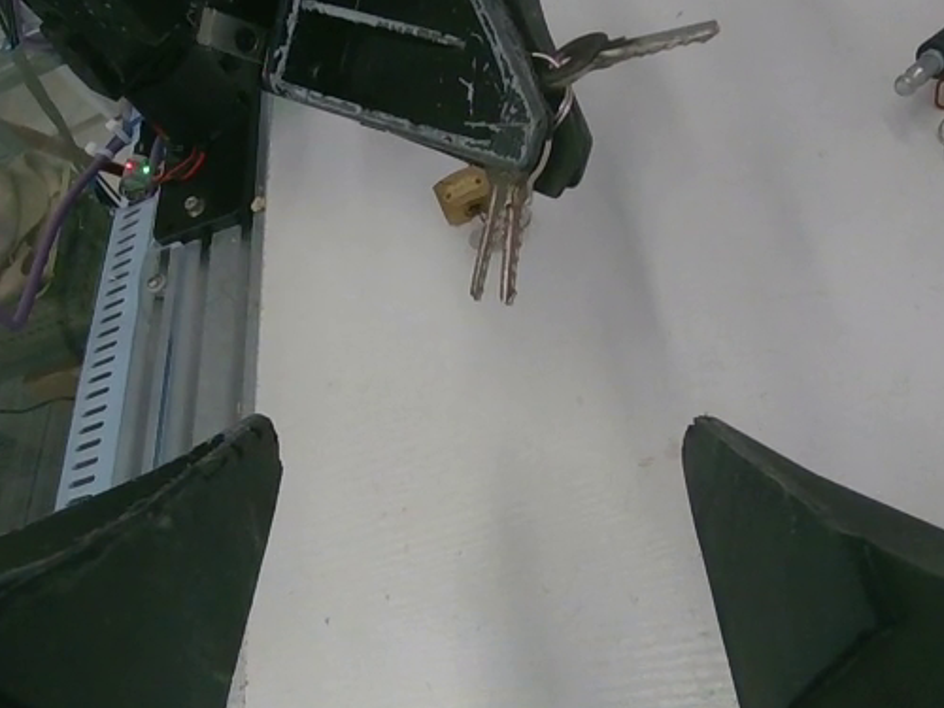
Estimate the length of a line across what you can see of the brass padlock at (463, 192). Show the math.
Physical size: about 2.6 cm
Edges: (455, 175), (476, 217)
Apparent size = sqrt((476 - 455)^2 + (217 - 175)^2) = 47 px
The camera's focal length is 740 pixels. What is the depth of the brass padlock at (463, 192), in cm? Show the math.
Depth = focal length * physical size / apparent size = 740 * 2.6 / 47 = 40.9 cm
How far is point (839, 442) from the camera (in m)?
0.283
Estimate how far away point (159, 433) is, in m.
0.402
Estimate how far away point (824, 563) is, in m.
0.089
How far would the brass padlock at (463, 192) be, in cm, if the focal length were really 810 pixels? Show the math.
Depth = focal length * physical size / apparent size = 810 * 2.6 / 47 = 44.8 cm
